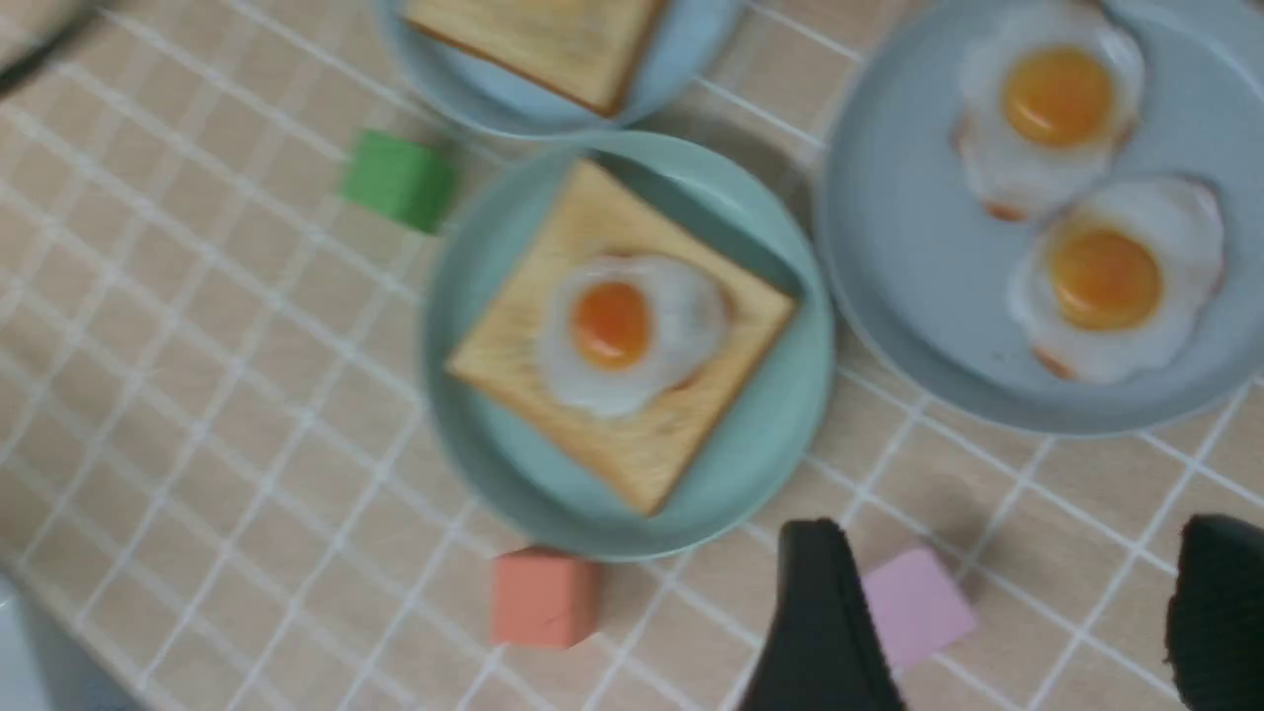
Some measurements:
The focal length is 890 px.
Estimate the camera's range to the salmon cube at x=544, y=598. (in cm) The depth is 37.7 cm.
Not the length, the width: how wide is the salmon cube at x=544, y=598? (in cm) Probably around 4.8 cm.
